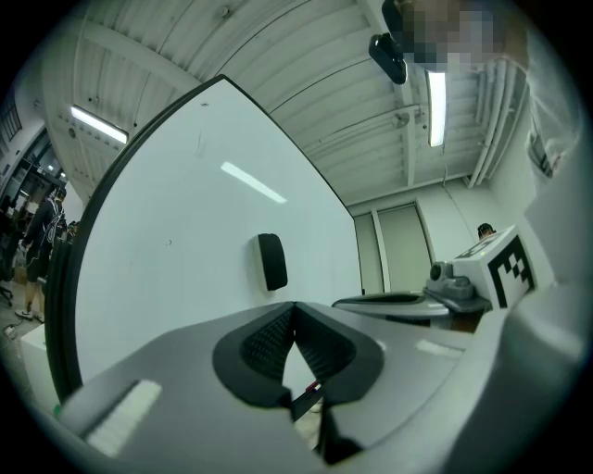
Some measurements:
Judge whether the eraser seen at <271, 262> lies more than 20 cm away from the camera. Yes
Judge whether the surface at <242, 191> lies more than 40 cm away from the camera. No
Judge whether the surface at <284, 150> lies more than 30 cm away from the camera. Yes
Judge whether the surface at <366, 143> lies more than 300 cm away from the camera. No
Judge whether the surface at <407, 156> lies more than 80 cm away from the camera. Yes
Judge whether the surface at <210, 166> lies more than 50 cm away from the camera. No
